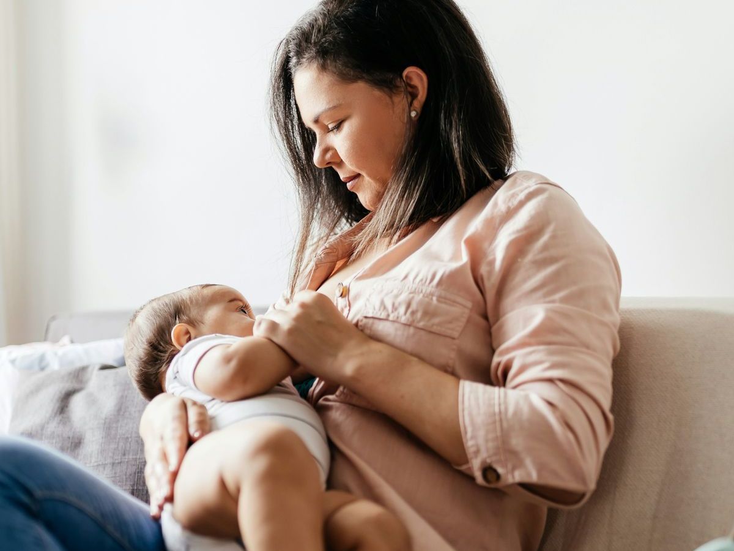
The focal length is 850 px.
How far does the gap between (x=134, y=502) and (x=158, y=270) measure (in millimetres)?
1568

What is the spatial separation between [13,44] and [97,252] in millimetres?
883

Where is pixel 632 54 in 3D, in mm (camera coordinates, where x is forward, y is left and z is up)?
(1526, -462, 387)

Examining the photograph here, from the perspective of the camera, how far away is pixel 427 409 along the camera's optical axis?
3.22 feet

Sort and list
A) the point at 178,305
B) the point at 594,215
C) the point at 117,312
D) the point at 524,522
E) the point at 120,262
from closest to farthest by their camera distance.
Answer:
the point at 524,522, the point at 178,305, the point at 594,215, the point at 117,312, the point at 120,262

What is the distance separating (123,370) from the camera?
165 cm

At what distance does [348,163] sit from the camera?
1288mm

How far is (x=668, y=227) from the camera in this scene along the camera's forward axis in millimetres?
1490

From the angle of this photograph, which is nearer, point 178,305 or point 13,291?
point 178,305

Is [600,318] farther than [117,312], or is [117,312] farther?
[117,312]

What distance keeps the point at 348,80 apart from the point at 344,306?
332mm

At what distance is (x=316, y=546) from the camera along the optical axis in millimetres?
850

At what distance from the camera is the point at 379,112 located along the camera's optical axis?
1.25 meters

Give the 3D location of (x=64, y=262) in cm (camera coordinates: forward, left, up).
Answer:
(288, 105, 5)

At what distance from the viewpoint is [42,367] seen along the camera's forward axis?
1788mm

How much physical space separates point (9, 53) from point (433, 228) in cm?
235

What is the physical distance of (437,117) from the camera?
49.6 inches

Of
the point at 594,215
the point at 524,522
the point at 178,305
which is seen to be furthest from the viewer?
the point at 594,215

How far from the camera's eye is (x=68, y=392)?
164 cm

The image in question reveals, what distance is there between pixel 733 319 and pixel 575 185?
0.56 m

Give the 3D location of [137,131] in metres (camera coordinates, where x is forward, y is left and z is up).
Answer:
(2.59, 0.71, 0.44)

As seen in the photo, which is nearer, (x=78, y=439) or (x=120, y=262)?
(x=78, y=439)

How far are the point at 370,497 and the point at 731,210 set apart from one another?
0.78m
